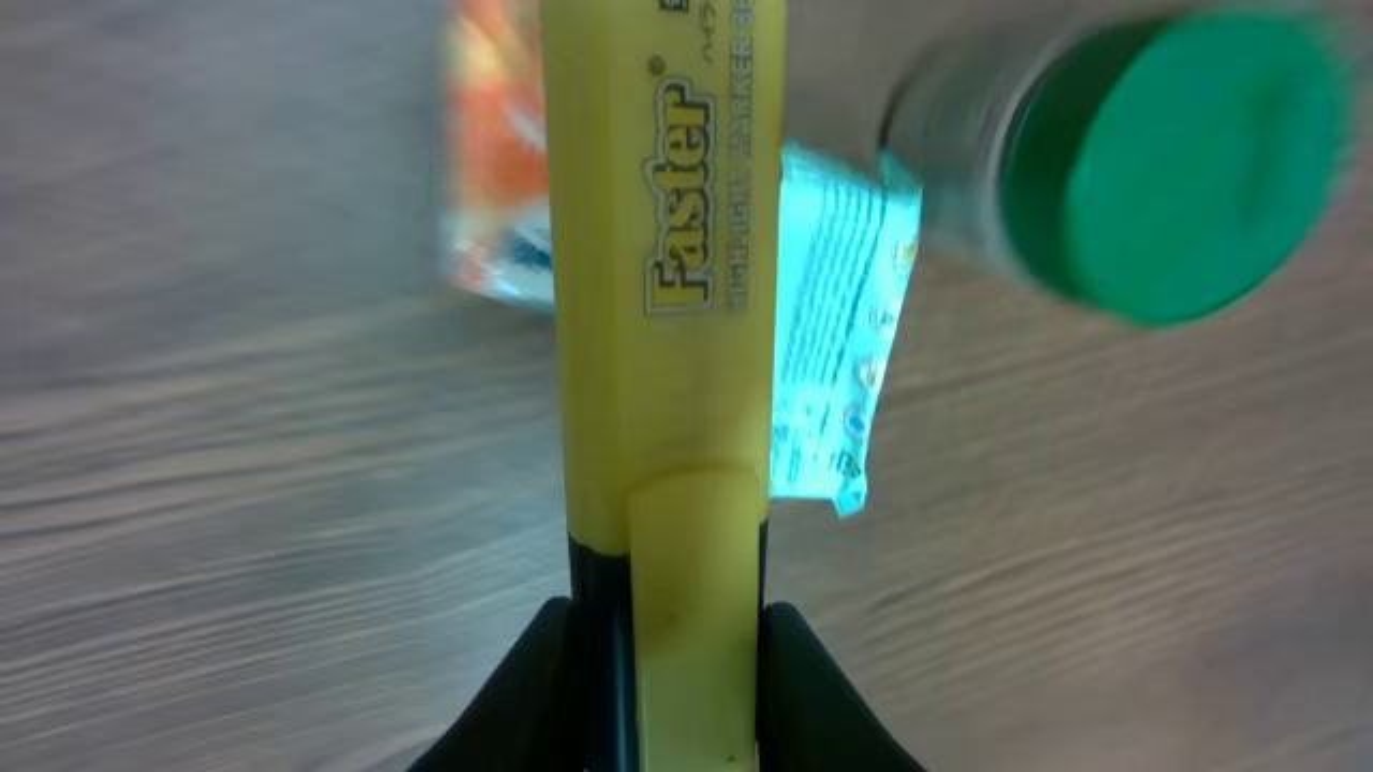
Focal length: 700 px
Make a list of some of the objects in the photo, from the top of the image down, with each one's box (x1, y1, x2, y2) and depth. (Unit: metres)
orange snack packet: [444, 0, 553, 307]; 0.197 m
jar with green lid: [884, 9, 1354, 326]; 0.143 m
light blue packet: [770, 146, 922, 517]; 0.190 m

